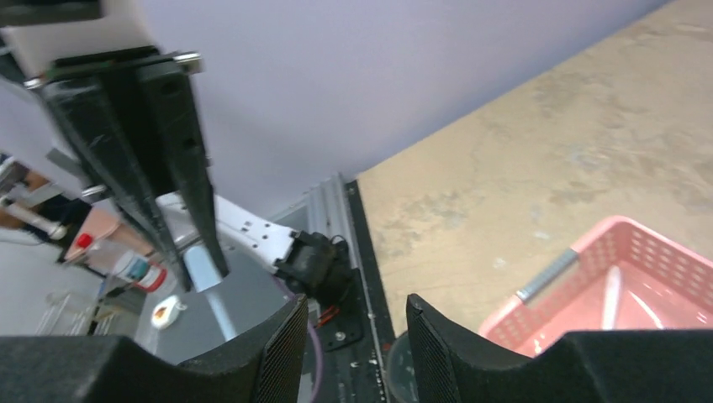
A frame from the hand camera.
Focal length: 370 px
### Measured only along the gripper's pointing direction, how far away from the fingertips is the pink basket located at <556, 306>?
152 millimetres

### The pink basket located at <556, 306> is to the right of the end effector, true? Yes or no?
Yes

